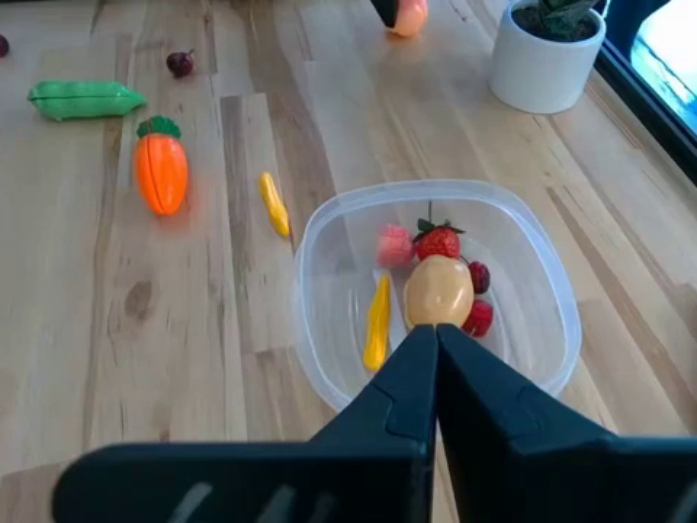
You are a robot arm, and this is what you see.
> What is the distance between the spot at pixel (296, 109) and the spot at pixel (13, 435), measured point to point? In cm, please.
Somewhere around 34.4 centimetres.
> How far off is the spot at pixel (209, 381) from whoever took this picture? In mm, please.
309 millimetres or so.
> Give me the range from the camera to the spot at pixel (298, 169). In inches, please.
That's 16.7 inches.
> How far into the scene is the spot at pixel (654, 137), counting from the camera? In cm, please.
46.7 centimetres from the camera.
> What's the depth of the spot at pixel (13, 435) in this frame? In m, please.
It's 0.292 metres away.
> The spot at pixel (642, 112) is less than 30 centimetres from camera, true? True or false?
false
